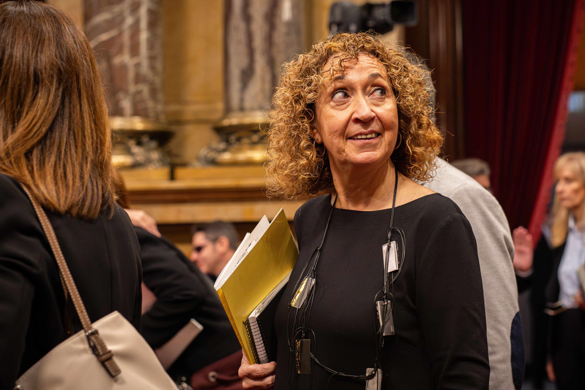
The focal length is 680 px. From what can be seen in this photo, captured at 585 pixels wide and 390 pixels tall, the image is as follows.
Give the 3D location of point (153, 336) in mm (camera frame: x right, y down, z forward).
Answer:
(-543, 555, 2706)

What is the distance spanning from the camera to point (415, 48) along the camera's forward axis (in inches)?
211

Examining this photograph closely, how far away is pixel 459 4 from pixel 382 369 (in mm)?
4390

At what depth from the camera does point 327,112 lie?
1.57 meters

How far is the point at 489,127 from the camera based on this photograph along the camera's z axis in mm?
5140

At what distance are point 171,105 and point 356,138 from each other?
4426 millimetres

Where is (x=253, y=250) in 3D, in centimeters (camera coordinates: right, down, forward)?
(-8, 12, 151)

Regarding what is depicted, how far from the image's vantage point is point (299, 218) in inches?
68.2

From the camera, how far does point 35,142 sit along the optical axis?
45.9 inches

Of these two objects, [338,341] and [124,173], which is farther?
[124,173]

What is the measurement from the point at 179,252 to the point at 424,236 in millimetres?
1546

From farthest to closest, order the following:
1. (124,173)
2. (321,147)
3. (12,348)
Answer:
(124,173), (321,147), (12,348)

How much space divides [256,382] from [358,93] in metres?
0.71

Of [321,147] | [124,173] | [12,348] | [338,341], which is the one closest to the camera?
[12,348]

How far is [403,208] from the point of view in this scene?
1456 millimetres

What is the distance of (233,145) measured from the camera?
4.82 metres

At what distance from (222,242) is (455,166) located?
4.36ft

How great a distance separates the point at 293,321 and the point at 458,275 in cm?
38

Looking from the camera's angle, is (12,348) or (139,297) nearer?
(12,348)

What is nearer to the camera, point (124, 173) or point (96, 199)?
point (96, 199)

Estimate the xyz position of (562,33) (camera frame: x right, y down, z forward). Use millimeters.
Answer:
(2033, -1217, 5043)

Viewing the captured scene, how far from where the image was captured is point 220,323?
2.81 metres

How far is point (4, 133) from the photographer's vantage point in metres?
1.17
